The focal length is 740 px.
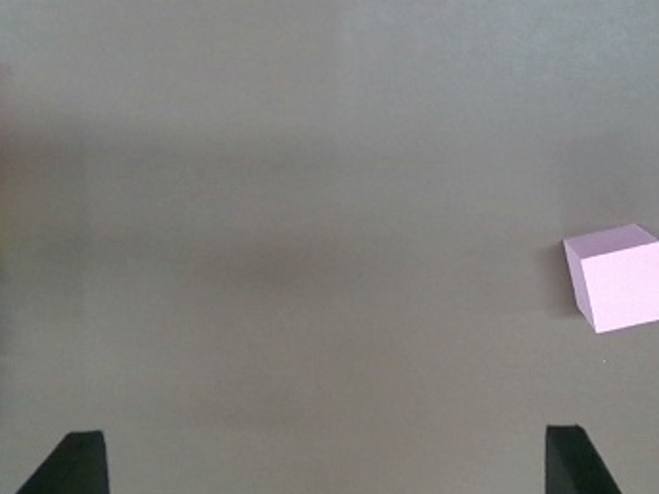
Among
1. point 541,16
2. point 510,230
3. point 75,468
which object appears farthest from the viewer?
point 510,230

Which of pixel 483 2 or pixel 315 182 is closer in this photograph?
pixel 483 2

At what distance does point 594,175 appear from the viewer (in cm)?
58.7

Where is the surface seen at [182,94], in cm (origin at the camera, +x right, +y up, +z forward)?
(-12.0, 12.5, 60.7)

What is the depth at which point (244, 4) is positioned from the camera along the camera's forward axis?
58.4 cm

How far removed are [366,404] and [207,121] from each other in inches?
10.90

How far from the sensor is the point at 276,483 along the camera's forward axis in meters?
0.68

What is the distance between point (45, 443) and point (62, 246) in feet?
0.60

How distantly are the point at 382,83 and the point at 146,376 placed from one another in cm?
32.6

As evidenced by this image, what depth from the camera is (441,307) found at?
628mm

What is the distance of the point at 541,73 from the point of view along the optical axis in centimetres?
57.2

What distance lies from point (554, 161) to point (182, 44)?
0.32 metres

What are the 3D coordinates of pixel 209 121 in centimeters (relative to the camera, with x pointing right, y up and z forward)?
(-9.8, 10.4, 61.0)

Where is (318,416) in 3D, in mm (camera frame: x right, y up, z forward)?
(-8, -145, 663)

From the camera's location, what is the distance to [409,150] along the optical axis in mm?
598

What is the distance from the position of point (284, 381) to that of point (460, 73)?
302 millimetres

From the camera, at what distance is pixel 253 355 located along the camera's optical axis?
0.66 meters

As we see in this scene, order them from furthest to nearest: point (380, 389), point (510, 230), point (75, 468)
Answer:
point (380, 389) → point (510, 230) → point (75, 468)

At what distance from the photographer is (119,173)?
0.63 m

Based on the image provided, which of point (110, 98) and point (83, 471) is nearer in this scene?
point (83, 471)

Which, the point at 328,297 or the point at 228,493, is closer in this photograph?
the point at 328,297

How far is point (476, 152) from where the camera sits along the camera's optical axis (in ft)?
1.95

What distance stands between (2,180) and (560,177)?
467 mm
